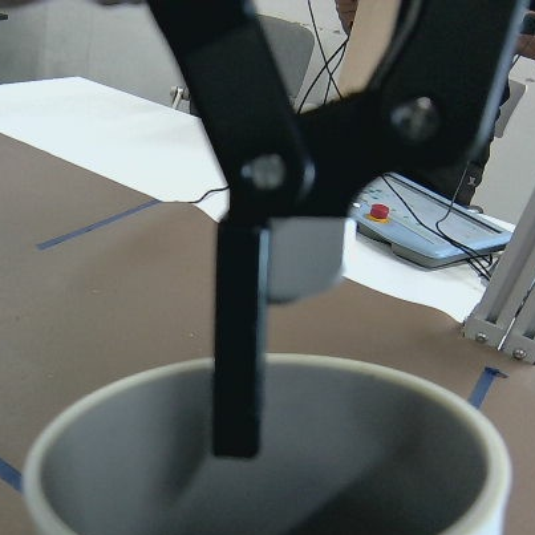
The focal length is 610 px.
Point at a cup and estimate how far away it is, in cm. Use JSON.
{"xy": [357, 530], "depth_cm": 14.5}
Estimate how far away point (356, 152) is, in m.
0.096
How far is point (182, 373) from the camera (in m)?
0.143
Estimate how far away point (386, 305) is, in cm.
59.5
